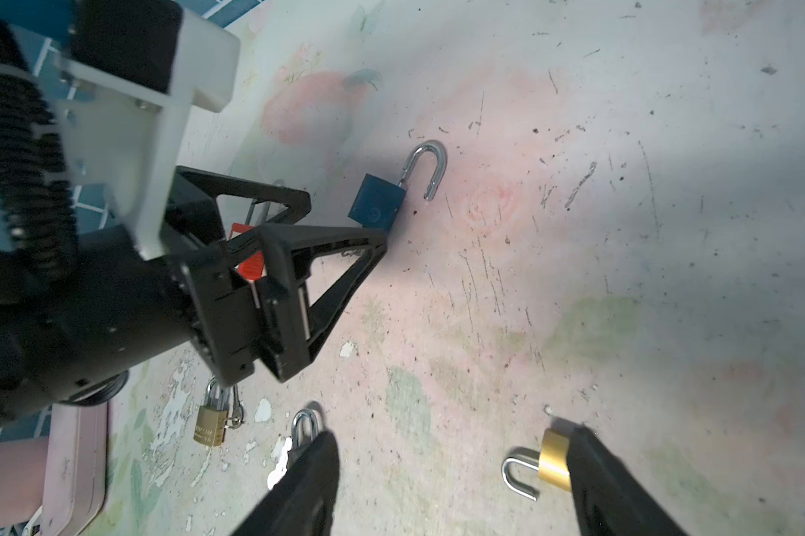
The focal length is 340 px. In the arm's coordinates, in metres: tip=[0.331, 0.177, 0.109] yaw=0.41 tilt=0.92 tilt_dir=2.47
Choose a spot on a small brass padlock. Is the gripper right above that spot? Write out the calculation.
Small brass padlock: pixel (553, 463)
Going straight down, the gripper lands at: (542, 412)
Gap right in the picture ≈ 0.006 m
Gap up in the picture ≈ -0.018 m
Picture right, in the arm's axes = (cos(yaw), sin(yaw)) = (cos(0.41), sin(0.41)) = (0.917, 0.399)
Picture up, in the arm's axes = (-sin(yaw), cos(yaw)) = (-0.399, 0.917)
Move = gap right × picture right + gap up × picture up = 0.006 × (0.917, 0.399) + (-0.018) × (-0.399, 0.917) = (0.013, -0.014) m
Goal = tip + move = (0.331, 0.177) + (0.013, -0.014) = (0.344, 0.163) m
Length of the move = √(0.013² + (-0.014)²) = 0.019 m
Lined up (within 0.02 m)? 0.019 < 0.02, so yes
